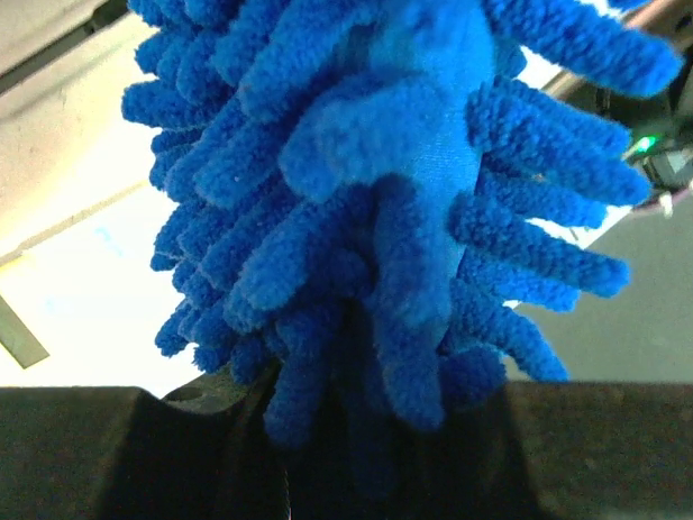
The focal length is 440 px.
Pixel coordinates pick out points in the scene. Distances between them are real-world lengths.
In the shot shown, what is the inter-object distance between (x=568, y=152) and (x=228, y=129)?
57 mm

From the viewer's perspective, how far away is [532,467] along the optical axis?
0.031 metres

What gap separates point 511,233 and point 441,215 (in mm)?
12

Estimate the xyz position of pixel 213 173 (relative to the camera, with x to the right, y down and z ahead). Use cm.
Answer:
(-2.2, -1.4, 7.2)

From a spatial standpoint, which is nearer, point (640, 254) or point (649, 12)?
point (649, 12)

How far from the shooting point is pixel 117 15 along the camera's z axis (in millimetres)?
258

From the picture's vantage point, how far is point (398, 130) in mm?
62

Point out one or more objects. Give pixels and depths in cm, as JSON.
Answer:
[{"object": "close-up duster", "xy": [375, 191], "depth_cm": 7.0}]

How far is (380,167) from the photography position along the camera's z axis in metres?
0.063

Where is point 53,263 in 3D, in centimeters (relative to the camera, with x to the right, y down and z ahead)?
(-19.8, 0.2, 29.3)

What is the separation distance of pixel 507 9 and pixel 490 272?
46 millimetres

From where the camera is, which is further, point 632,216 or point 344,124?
point 632,216

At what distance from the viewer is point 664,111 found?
290 mm

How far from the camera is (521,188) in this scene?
7.9 centimetres

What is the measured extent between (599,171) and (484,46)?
1.02 inches

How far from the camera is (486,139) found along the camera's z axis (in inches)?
2.77

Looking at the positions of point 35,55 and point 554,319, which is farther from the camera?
point 554,319

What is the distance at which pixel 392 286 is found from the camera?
65mm
